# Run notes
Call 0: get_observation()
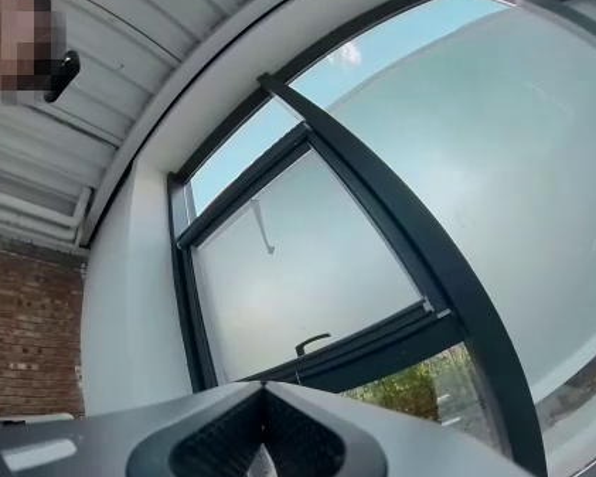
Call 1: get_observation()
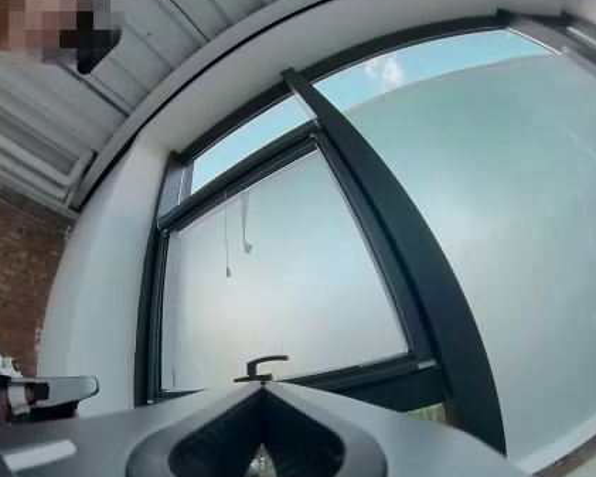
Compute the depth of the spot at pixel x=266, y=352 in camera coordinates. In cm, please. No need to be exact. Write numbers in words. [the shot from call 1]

fifty-one centimetres

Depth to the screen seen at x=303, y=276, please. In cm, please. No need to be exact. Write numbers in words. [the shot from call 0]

seventy centimetres

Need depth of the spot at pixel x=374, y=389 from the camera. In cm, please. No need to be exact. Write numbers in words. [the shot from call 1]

thirty-three centimetres

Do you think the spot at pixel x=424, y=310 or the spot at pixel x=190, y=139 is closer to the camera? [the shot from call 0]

the spot at pixel x=424, y=310

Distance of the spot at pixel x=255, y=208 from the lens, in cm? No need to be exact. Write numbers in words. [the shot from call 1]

seventy-nine centimetres

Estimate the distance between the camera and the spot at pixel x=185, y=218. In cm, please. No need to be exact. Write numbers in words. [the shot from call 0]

one hundred eighteen centimetres

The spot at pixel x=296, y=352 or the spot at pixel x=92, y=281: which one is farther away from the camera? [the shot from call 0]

the spot at pixel x=92, y=281

